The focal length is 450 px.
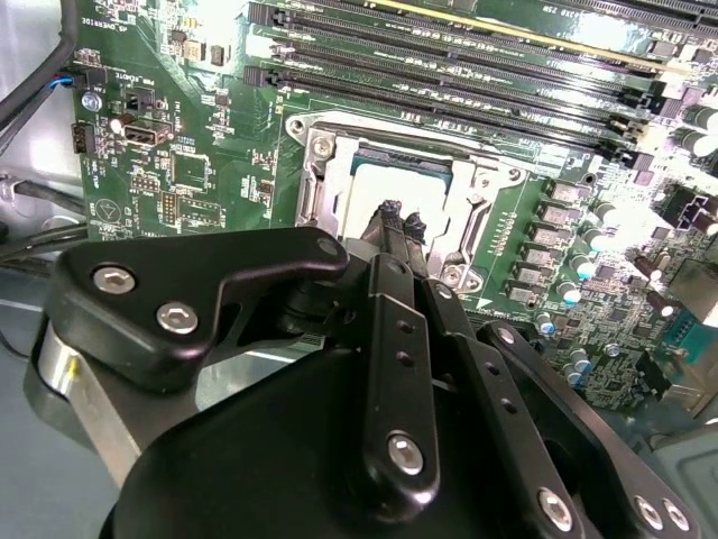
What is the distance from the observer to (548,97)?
172 millimetres

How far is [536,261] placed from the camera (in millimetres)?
201

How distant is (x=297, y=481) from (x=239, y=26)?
0.549ft

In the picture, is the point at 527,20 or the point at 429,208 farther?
the point at 429,208

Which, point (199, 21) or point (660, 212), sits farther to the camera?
point (660, 212)

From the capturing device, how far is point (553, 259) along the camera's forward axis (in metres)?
0.207

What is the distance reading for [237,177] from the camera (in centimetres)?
19.9

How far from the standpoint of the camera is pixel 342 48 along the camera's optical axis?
16.8 cm

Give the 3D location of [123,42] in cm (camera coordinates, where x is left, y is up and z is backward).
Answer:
(9.3, 9.0, -17.5)

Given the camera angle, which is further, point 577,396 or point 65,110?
point 65,110

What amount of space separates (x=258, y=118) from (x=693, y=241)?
0.199m

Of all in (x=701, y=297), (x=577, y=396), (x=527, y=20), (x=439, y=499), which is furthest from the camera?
(x=701, y=297)

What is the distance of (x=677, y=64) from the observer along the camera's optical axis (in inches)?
6.47

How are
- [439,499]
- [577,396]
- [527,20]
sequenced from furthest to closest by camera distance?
1. [527,20]
2. [577,396]
3. [439,499]

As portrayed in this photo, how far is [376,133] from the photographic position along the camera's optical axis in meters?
0.183

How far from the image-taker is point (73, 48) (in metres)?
0.164

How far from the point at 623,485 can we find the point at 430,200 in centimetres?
13.0

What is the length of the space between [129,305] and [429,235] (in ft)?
0.482

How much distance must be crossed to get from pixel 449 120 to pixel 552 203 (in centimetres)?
5.7

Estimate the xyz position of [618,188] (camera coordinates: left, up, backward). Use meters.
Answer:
(-0.112, 0.034, -0.189)

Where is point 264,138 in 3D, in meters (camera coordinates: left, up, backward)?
(0.040, 0.055, -0.190)

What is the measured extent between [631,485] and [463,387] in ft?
0.111

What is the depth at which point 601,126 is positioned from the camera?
174mm
